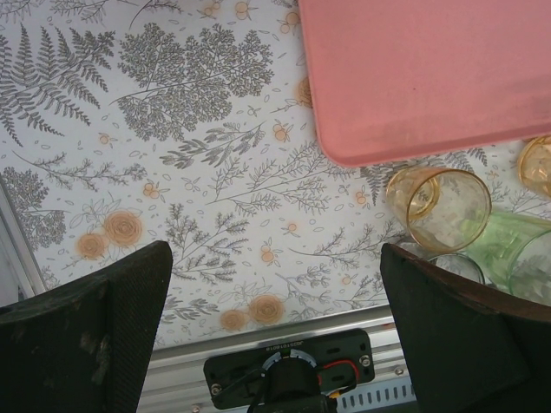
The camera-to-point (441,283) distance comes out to 4 inches.
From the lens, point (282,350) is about 16 inches away.
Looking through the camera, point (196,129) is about 13 inches away.
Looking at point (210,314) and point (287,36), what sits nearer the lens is point (287,36).
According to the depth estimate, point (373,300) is 15 inches from the camera.
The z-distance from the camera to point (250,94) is 13 inches.
